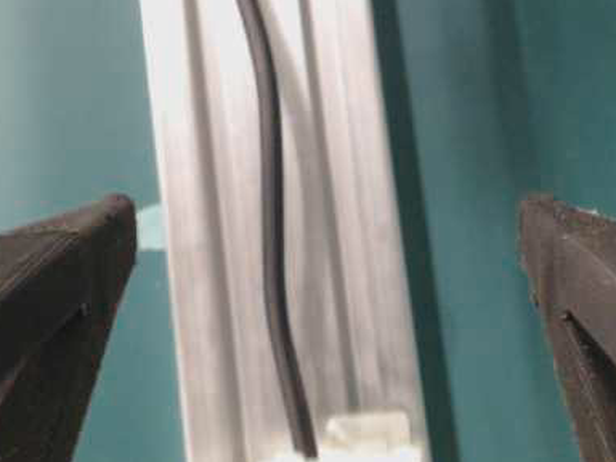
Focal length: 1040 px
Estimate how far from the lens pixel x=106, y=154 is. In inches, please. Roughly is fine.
Roughly 12 in.
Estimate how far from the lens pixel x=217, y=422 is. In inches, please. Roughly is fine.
Roughly 11 in.
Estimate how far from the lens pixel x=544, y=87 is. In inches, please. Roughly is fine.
Roughly 12 in.
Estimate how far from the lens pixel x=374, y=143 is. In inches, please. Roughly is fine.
Roughly 11 in.
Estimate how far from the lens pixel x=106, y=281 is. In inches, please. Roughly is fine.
Roughly 6 in.
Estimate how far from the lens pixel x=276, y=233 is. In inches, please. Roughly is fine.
Roughly 10 in.
